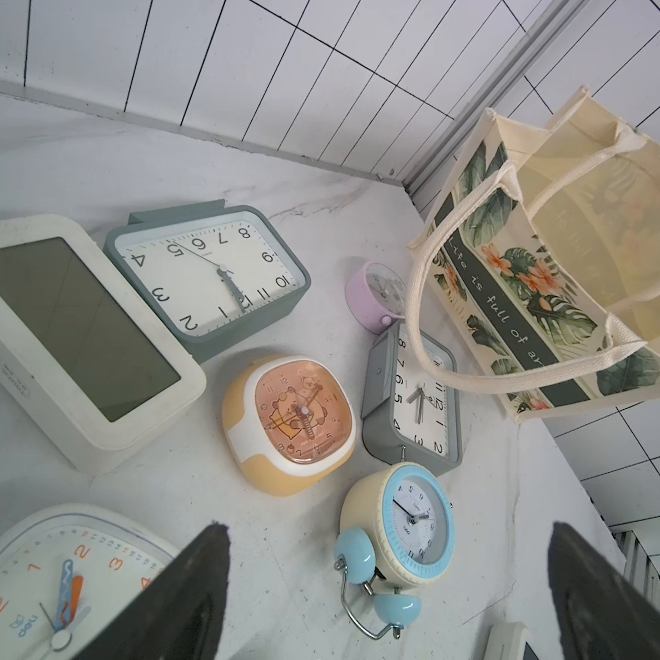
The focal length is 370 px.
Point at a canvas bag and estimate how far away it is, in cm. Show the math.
Position in the image: (603, 334)
Opposite edges: (538, 128), (600, 407)
Apparent size = √((600 − 538)² + (407 − 128)²) = 286 px
Actual size ≈ 26.2 cm
Distance from the camera = focal length × actual size ÷ apparent size = 370 × 26.2 ÷ 286 = 33.9 cm
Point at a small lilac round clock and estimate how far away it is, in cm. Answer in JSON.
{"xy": [373, 288], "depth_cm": 43.8}
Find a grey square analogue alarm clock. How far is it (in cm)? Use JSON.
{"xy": [411, 415], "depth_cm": 36.5}
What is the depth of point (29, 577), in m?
0.163
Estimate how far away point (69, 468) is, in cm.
21.3
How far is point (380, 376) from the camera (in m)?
0.378
